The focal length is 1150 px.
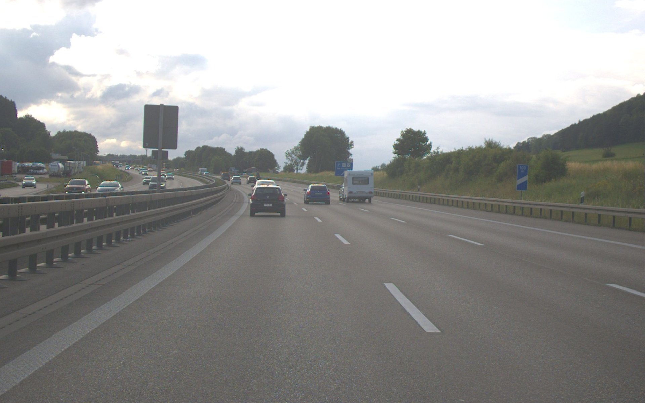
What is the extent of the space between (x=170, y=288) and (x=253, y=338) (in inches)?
214

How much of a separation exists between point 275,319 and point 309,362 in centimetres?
302

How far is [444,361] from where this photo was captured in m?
9.96

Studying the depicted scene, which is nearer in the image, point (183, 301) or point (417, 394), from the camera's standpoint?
point (417, 394)

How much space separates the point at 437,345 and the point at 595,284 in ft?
24.4

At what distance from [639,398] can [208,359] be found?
3695mm

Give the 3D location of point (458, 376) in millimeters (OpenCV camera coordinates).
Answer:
(1092, 1408, 9078)

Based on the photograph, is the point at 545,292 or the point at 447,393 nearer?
the point at 447,393

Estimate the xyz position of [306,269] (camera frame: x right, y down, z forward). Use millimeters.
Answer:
(-244, 1237, 19992)

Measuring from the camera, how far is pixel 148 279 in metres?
17.7

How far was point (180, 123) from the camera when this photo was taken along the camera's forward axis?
42752 mm

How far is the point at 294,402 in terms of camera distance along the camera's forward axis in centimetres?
795

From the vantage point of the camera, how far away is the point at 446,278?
18591 mm

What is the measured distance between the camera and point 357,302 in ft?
48.3

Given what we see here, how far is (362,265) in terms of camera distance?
21.1 m

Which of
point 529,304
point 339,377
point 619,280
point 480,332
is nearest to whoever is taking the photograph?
point 339,377

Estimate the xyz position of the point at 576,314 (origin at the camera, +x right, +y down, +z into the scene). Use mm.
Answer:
(3044, 1380, 13656)

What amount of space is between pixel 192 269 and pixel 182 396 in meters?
11.3

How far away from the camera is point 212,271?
1962cm

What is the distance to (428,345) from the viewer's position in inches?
428

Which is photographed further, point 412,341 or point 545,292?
point 545,292

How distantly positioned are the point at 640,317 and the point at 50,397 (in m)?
7.84

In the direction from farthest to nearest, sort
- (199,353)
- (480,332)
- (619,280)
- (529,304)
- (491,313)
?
(619,280)
(529,304)
(491,313)
(480,332)
(199,353)
